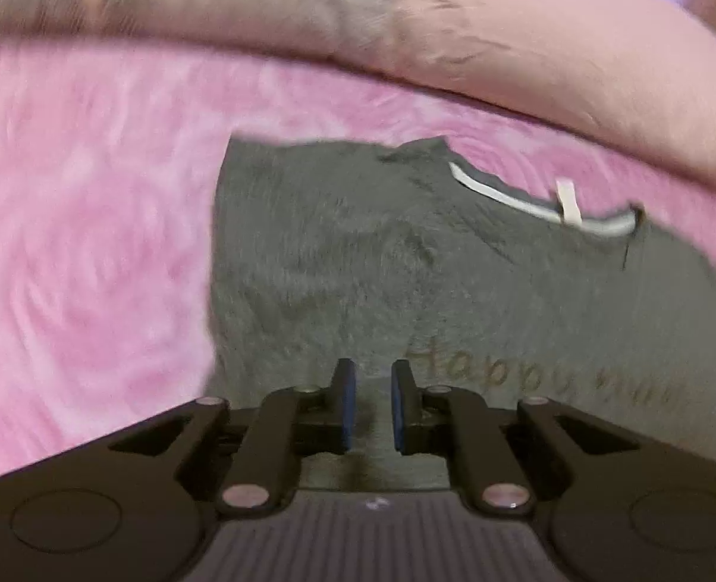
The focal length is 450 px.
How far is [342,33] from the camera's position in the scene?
0.315 metres

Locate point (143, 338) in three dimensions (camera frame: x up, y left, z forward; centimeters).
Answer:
(-2.4, 10.4, 19.6)

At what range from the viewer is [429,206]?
281mm

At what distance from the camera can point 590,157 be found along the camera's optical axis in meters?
0.369

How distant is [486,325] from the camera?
0.241 meters

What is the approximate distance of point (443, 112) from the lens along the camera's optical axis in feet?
1.148

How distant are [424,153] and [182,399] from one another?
0.224 metres

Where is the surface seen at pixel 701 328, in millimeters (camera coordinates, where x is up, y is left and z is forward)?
(-36, -278, 282)

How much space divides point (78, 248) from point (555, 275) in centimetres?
29.3

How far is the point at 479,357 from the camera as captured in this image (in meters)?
0.228

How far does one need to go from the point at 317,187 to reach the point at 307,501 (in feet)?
0.744

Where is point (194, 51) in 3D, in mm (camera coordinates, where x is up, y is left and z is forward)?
(204, 144, 327)

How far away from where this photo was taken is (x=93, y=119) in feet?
0.867

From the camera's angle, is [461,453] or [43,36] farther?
[43,36]

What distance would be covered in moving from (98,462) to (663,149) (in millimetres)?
509

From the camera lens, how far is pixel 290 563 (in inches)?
1.95

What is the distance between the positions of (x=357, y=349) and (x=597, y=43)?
37.7 centimetres

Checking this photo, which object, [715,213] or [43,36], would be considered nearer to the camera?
[43,36]

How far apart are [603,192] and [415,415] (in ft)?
1.107

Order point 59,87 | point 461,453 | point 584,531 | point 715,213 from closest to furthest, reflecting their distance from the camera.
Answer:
point 584,531
point 461,453
point 59,87
point 715,213

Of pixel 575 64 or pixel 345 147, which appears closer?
pixel 345 147

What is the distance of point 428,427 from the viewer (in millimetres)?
98

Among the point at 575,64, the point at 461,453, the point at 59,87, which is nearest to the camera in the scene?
the point at 461,453
